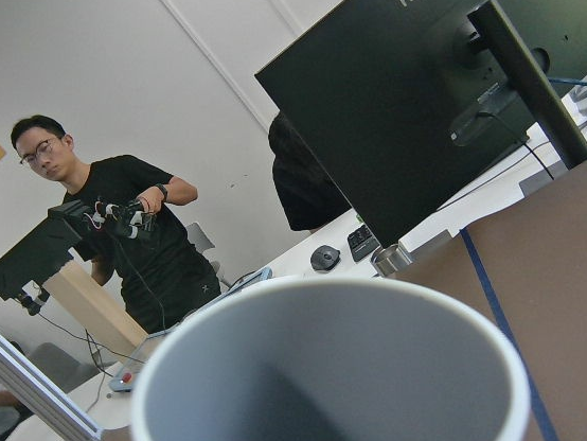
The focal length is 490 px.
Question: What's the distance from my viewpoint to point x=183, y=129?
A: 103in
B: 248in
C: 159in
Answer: A

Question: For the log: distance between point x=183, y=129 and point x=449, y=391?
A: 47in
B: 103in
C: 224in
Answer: B

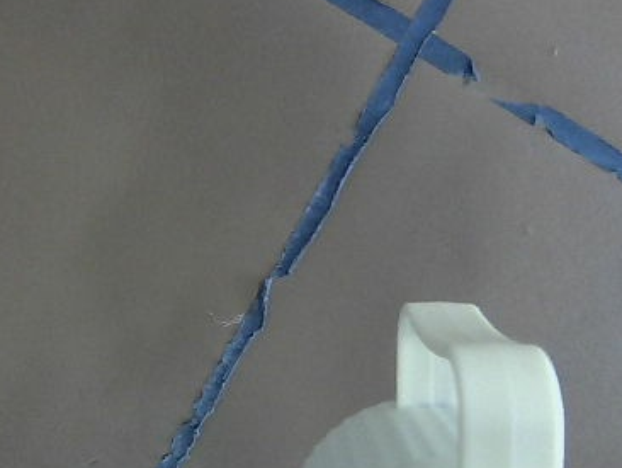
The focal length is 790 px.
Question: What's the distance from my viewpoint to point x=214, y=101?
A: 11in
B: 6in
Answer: A

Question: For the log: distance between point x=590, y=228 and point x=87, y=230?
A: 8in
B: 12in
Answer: A

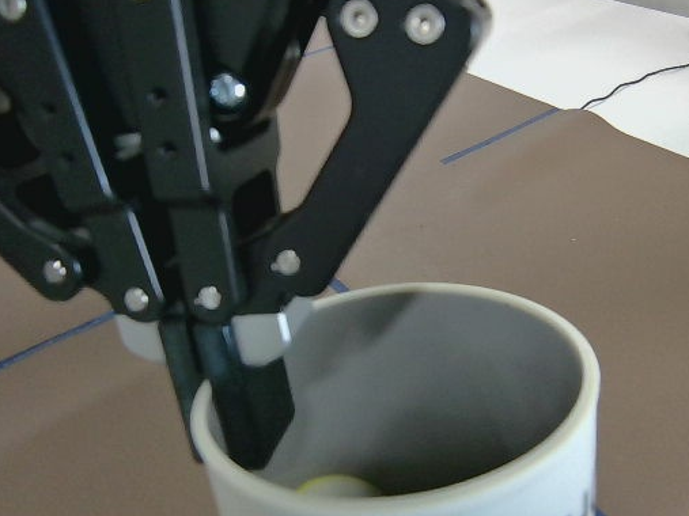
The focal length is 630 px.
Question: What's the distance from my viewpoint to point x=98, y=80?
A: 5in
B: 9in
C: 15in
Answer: A

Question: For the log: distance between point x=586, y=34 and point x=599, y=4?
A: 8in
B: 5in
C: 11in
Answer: A

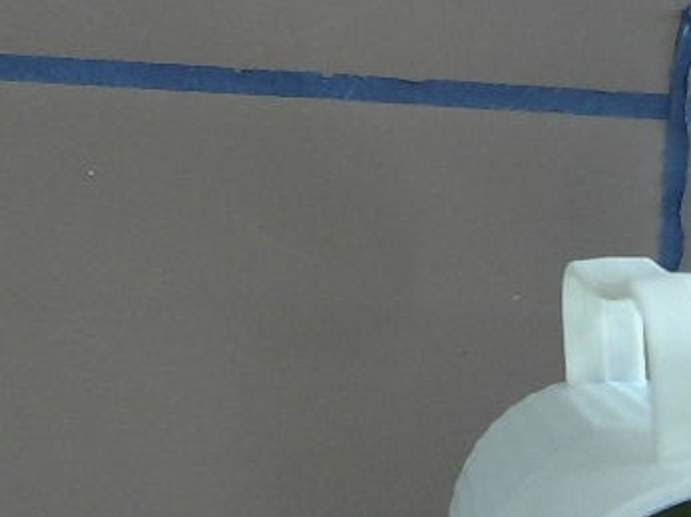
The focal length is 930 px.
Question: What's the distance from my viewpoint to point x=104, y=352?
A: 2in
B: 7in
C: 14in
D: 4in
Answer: C

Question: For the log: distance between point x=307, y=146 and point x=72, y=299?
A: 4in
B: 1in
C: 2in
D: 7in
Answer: A

